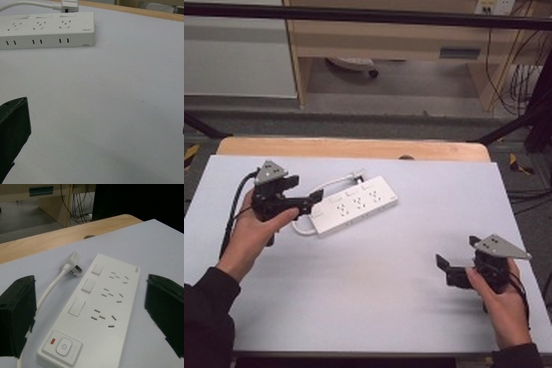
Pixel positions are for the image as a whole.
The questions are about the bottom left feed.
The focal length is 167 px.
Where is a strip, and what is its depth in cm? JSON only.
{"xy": [94, 313], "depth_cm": 21.9}
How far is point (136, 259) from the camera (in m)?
0.365
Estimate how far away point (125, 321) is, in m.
0.216
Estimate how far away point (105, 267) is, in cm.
29.1
